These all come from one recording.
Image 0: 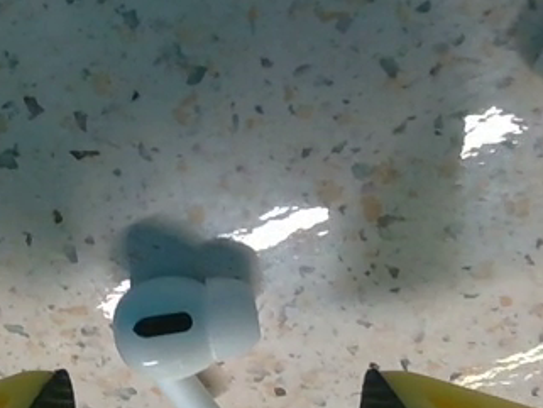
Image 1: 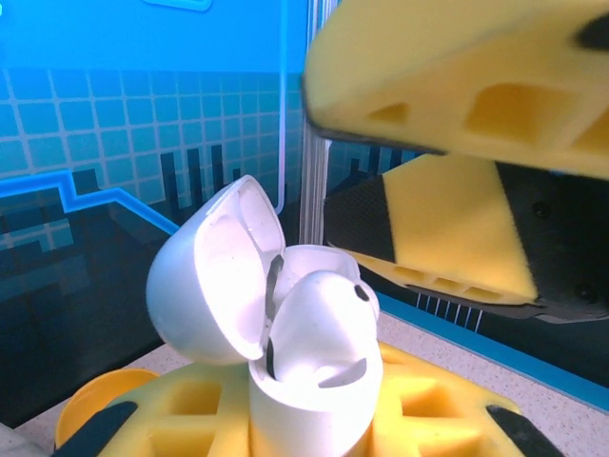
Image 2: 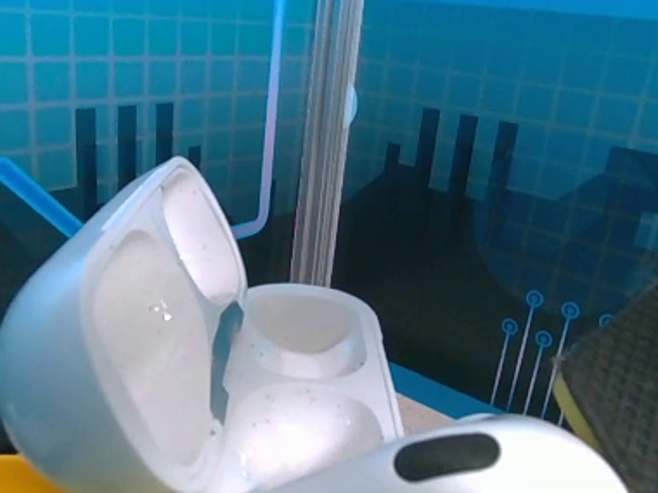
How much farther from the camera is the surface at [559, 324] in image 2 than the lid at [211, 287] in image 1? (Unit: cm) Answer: 64.7
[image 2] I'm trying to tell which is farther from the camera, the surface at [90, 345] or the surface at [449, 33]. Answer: surface at [449, 33]
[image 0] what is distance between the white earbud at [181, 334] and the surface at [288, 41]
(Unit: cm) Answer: 4.4
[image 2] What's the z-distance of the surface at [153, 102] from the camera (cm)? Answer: 60.4
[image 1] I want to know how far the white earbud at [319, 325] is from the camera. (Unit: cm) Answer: 5.3
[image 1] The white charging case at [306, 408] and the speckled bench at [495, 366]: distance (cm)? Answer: 62.8
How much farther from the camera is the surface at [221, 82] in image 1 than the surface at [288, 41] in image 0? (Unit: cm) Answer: 46.1
